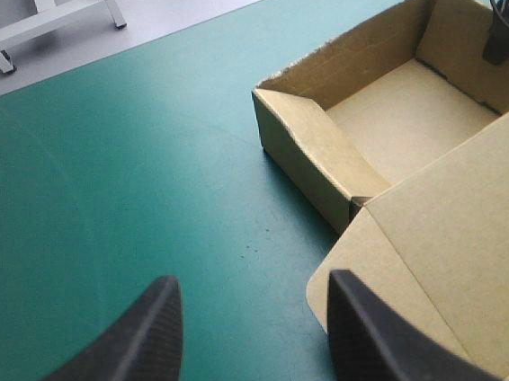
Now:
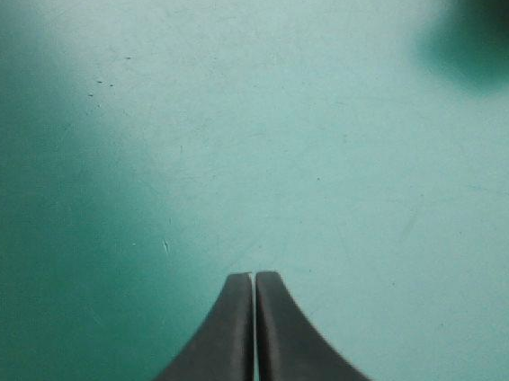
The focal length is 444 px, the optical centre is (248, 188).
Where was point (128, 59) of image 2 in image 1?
[267, 234]
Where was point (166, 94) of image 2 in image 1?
[293, 267]
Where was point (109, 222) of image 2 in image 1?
[254, 361]
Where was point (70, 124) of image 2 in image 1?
[229, 281]
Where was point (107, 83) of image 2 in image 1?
[253, 251]
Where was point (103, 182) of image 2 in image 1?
[251, 330]
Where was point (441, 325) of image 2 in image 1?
out of view
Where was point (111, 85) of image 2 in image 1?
[256, 254]
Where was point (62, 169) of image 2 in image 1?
[224, 315]
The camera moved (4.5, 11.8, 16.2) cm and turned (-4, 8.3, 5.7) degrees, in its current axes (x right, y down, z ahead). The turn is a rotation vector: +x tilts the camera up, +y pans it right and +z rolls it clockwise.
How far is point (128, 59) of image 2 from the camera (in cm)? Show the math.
Same point in image 1: (267, 234)
Lens distortion: small
Without the rotation = (267, 234) rotated by (4, -8.3, -5.7) degrees = (206, 204)
Parallax in y = 204 - 59 = 145 px
Pixels from centre = 204 - 188 = 16 px
Depth = (focal length * move down - pixels from centre * move ahead) / parallax = (444 * 11.8 - 16 * 16.2) / 145 = (5239.2 - 259.2) / 145 = 4980 / 145 = 34.3 cm
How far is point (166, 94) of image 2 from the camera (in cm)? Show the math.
Same point in image 1: (293, 267)
Lens distortion: small
Without the rotation = (293, 267) rotated by (4, -8.3, -5.7) degrees = (234, 233)
Parallax in y = 233 - 94 = 139 px
Pixels from centre = 233 - 188 = 45 px
Depth = (focal length * move down - pixels from centre * move ahead) / parallax = (444 * 11.8 - 45 * 16.2) / 139 = (5239.2 - 729) / 139 = 4510.2 / 139 = 32.4 cm
